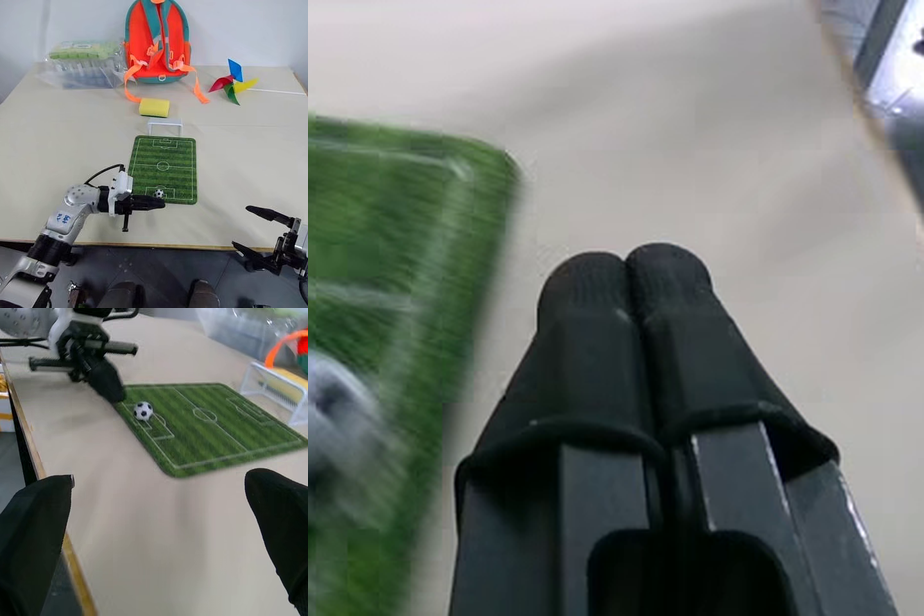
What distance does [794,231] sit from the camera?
187 millimetres

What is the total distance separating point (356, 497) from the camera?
118 millimetres

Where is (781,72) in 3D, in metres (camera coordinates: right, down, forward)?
(0.053, -0.076, 0.249)

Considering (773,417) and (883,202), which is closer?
(773,417)

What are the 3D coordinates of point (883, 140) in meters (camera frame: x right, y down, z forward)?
(0.077, -0.048, 0.225)

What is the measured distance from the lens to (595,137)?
20.5 cm

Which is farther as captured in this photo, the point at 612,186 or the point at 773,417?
the point at 612,186

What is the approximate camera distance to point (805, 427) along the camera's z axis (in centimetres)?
6.9

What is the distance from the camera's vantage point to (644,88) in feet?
0.751

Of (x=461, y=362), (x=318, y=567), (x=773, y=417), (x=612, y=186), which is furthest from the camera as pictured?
(x=612, y=186)

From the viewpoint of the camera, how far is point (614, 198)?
7.34 inches

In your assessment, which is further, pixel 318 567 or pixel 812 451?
pixel 318 567

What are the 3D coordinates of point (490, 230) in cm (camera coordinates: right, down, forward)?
(-2.8, -1.7, 17.0)

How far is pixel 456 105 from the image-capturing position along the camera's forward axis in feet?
0.678

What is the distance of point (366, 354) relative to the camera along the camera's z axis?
13.8cm

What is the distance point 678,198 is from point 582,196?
23 mm

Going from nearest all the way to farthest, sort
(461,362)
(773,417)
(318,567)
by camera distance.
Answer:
(773,417)
(318,567)
(461,362)

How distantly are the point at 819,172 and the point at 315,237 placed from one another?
0.422ft

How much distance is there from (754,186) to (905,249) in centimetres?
3.9

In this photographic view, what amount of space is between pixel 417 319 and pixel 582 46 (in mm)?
132

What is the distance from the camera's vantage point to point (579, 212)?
0.181 m

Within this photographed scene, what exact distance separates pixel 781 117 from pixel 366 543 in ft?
0.549
